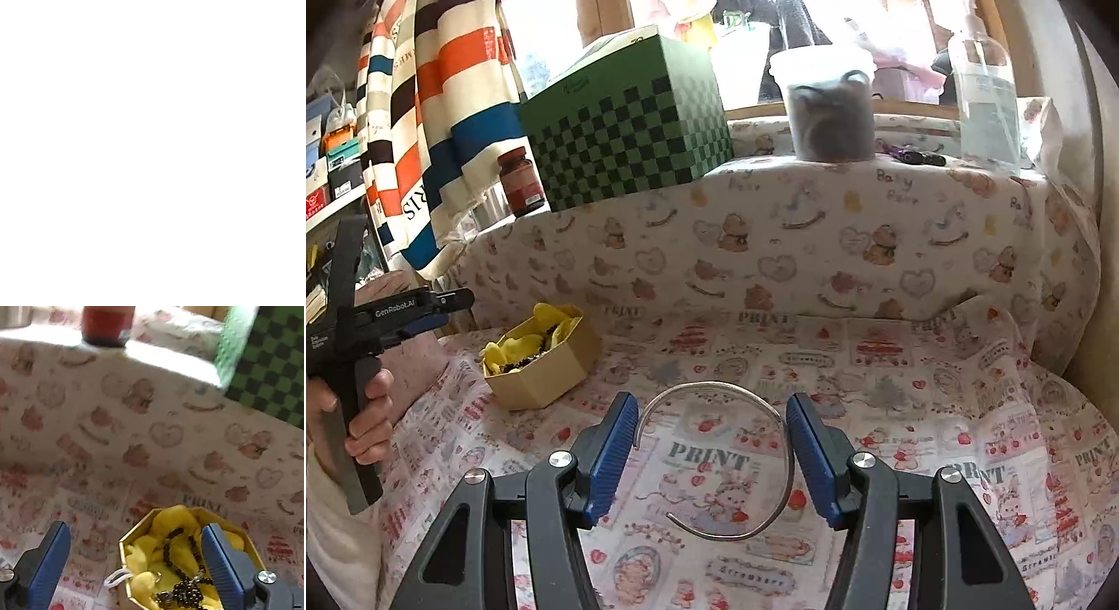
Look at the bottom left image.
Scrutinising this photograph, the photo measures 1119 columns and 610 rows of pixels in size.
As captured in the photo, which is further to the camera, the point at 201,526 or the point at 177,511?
the point at 201,526

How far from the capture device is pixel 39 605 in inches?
2.68

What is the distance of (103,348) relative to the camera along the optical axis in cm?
23.6

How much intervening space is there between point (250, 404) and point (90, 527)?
19.0 cm

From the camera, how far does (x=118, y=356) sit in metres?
0.228

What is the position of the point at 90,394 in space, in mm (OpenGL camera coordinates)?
(-63, 66, -249)

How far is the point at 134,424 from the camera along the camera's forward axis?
0.263 meters

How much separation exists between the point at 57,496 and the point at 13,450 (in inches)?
4.49

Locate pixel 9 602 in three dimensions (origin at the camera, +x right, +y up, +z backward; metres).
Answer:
(-0.045, -0.046, -0.061)

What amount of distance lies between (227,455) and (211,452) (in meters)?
0.019

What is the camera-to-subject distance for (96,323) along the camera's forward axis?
226 millimetres

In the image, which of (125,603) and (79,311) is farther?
(79,311)

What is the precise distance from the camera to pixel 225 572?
0.274 ft

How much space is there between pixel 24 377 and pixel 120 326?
0.120 metres

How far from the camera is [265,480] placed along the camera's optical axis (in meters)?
0.279

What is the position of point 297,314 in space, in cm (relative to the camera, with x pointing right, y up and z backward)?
(11.9, 11.4, -15.2)

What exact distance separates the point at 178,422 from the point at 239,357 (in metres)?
0.094

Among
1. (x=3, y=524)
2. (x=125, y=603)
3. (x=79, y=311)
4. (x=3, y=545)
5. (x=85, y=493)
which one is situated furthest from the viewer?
(x=79, y=311)

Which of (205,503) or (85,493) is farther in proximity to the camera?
(205,503)

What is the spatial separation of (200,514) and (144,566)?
8.1 cm

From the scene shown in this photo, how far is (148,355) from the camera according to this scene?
25.0 centimetres

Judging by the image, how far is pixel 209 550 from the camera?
104 millimetres

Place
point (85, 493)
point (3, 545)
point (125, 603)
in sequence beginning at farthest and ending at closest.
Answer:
point (85, 493)
point (3, 545)
point (125, 603)
